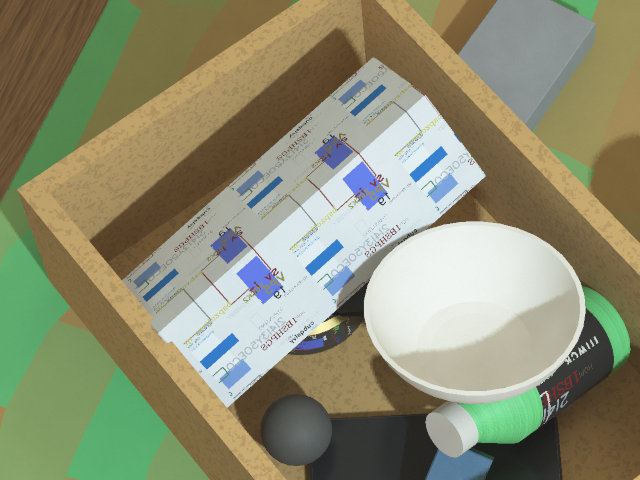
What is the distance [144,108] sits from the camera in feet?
4.588

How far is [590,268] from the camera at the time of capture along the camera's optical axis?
1387mm

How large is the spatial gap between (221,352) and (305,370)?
0.365ft

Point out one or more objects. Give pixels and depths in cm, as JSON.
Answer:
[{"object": "box", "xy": [303, 228], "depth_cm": 133.1}, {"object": "bowl", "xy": [474, 311], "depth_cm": 136.6}]

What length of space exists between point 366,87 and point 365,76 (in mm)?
11

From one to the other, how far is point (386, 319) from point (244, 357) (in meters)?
0.085

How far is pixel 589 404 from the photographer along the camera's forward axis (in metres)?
1.417

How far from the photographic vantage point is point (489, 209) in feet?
4.848

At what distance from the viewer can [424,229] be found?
1365 mm

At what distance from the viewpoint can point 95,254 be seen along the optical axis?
135.3cm

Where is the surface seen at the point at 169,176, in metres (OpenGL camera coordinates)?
(-0.094, 0.040, -1.454)

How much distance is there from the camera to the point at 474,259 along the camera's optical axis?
4.486 ft

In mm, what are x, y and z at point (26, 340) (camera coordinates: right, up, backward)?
(-185, -63, -1464)

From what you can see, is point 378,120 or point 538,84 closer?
point 378,120

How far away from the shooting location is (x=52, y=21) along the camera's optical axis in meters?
2.439

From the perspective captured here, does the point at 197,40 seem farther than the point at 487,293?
Yes

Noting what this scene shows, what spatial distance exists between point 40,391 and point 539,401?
31.7cm

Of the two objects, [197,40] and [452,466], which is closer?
[452,466]
